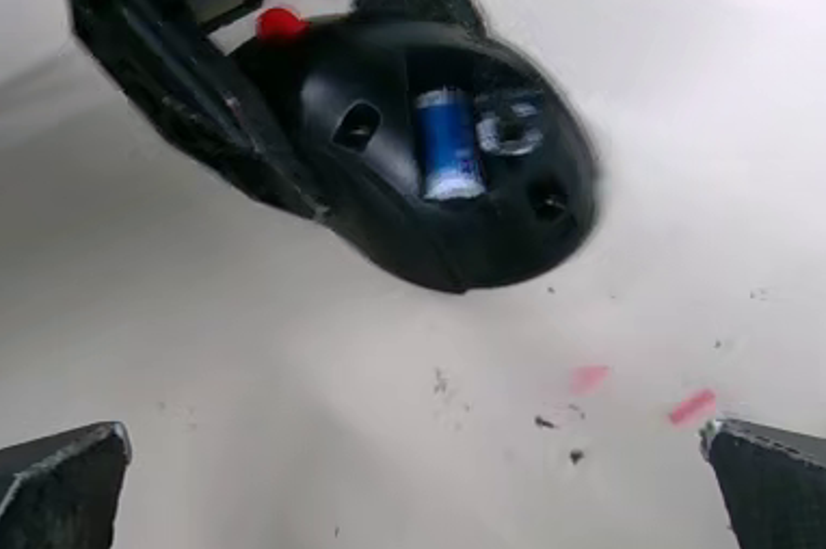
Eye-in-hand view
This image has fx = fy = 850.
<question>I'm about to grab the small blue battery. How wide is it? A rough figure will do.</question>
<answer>12 millimeters</answer>
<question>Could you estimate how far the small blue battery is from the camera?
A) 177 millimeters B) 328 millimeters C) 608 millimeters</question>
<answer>A</answer>
